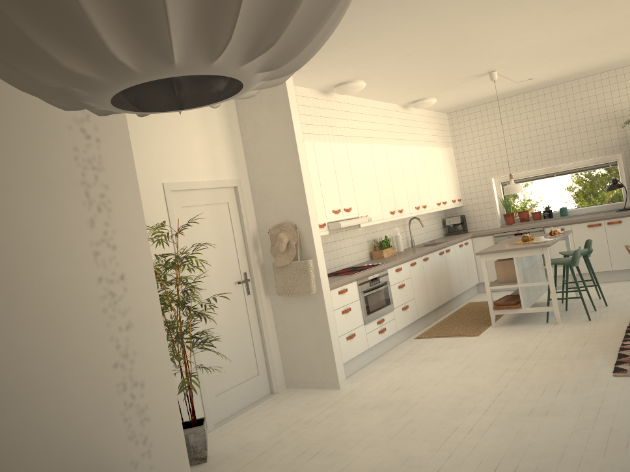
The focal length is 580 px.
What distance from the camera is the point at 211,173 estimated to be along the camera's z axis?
5.07 metres

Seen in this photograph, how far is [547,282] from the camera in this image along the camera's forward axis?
6.16m

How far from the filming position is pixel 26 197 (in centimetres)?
179

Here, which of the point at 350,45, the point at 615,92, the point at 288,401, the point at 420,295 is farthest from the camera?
the point at 615,92

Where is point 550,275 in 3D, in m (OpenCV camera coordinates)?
(2.49, 0.42, 6.13)

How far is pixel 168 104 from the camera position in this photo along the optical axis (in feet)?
2.54

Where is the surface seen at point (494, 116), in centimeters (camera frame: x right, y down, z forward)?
(281, -187, 903)

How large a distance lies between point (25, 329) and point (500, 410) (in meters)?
3.28

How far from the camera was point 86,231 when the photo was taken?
195 cm

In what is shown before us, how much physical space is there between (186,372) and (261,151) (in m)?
2.22

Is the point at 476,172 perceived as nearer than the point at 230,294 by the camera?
No

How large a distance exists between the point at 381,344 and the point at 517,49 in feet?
11.0

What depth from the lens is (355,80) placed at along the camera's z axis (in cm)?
598

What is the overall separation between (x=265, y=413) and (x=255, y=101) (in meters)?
2.79

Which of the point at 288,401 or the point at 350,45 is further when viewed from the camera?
the point at 288,401

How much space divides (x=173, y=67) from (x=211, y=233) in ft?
14.8

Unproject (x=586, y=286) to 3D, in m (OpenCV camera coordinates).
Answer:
(3.00, 0.56, 6.42)

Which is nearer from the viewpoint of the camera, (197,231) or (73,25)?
(73,25)

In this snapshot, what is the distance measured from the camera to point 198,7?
20.6 inches

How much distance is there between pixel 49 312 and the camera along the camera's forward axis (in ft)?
5.92

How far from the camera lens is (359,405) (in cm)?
465

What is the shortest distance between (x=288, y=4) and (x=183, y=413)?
14.1ft

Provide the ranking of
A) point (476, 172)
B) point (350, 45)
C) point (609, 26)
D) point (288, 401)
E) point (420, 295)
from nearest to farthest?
1. point (350, 45)
2. point (288, 401)
3. point (609, 26)
4. point (420, 295)
5. point (476, 172)
